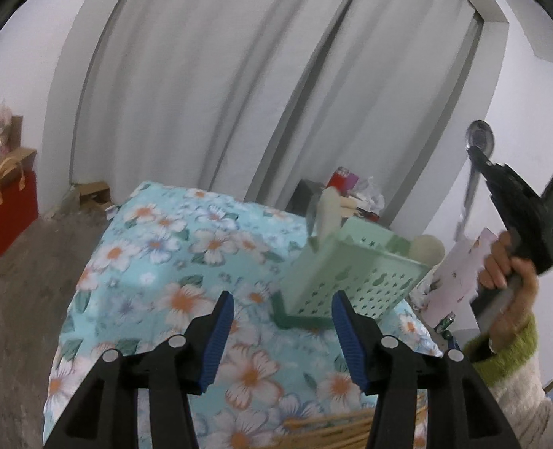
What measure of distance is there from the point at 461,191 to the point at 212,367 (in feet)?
5.087

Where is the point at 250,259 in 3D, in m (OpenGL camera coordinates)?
(-0.038, -0.049, -0.332)

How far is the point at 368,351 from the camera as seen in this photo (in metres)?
0.070

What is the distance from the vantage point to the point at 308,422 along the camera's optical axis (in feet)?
0.522

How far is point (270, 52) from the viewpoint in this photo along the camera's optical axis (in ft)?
2.757

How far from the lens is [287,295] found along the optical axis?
27.6 centimetres

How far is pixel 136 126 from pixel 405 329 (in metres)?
1.260

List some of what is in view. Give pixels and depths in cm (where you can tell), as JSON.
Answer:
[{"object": "green basket", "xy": [356, 274], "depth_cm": 23.9}, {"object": "spoon", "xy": [480, 137]}]

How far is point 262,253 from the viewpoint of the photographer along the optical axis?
14.22 inches

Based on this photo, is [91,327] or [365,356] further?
[91,327]

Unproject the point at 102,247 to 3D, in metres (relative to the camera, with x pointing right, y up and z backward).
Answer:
(-0.228, -0.026, -0.243)

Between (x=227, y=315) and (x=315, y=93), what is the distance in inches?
42.52

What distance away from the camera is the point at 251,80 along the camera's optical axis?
0.920m

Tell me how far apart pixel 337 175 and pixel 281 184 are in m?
0.285

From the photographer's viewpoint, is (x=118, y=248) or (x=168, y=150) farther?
(x=168, y=150)

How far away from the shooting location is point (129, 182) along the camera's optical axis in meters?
1.038

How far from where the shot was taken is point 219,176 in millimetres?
1087

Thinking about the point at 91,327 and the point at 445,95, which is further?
the point at 445,95
